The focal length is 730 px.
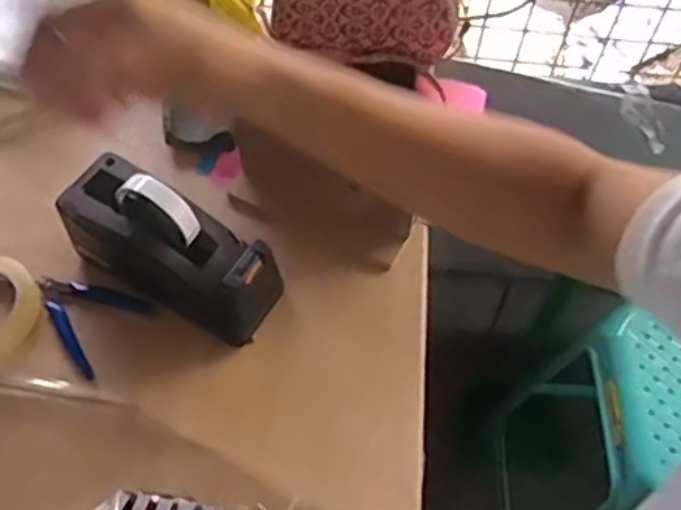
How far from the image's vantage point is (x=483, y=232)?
16.40 inches

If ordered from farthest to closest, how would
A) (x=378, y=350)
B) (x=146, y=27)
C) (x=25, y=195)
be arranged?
(x=25, y=195) > (x=378, y=350) > (x=146, y=27)

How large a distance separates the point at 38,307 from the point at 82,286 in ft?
0.148

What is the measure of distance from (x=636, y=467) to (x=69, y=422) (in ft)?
2.274

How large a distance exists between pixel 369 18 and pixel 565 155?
0.518 m

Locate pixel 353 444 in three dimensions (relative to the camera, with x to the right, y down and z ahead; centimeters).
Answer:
(1.1, 16.4, 65.7)

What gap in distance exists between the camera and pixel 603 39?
1.012 meters

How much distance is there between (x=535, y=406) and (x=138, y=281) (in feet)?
3.604

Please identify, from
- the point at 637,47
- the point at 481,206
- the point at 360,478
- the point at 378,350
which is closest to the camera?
the point at 481,206

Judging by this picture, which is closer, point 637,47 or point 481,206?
point 481,206

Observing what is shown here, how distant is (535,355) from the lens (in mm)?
1563

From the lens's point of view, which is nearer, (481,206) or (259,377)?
(481,206)

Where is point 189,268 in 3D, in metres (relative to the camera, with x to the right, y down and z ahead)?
(-0.136, 0.011, 0.654)

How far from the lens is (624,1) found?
0.950 metres

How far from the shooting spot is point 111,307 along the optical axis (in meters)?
0.706

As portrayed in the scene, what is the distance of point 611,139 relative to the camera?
103.4 cm

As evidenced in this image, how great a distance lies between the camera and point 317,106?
0.361m

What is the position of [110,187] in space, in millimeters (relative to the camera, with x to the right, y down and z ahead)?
(-217, -64, 674)

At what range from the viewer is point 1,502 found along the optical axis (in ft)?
2.072

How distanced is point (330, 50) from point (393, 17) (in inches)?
3.74

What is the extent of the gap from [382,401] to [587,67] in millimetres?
638

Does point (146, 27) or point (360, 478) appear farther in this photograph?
point (360, 478)

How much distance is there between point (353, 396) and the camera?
684 mm
